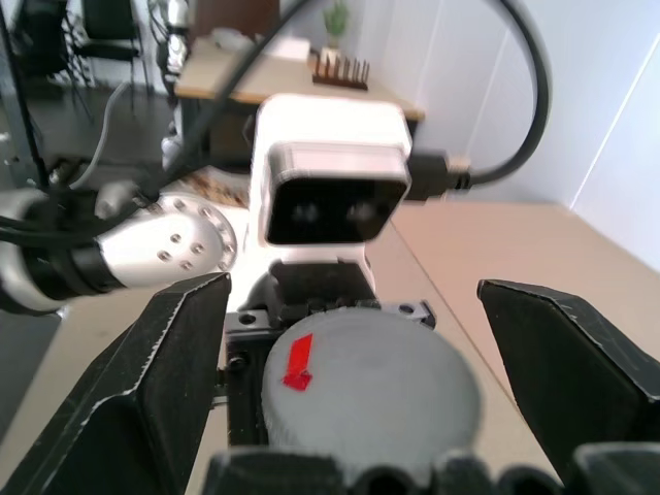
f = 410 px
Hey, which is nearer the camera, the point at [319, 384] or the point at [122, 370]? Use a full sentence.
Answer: When the point at [319, 384] and the point at [122, 370] are compared by distance to the camera, the closer is the point at [122, 370].
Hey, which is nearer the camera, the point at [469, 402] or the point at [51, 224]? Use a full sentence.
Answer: When the point at [469, 402] and the point at [51, 224] are compared by distance to the camera, the closer is the point at [469, 402].
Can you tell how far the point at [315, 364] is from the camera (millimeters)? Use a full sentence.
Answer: The estimated depth of the point at [315, 364] from the camera is 99mm.
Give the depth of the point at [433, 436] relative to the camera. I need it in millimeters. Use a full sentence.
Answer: The point at [433, 436] lies at roughly 86mm from the camera.
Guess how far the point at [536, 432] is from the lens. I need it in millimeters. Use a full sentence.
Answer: Looking through the camera, the point at [536, 432] is about 82mm away.
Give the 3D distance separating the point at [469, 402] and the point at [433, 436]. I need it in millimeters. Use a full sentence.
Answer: The 3D distance between the point at [469, 402] and the point at [433, 436] comes to 14mm.
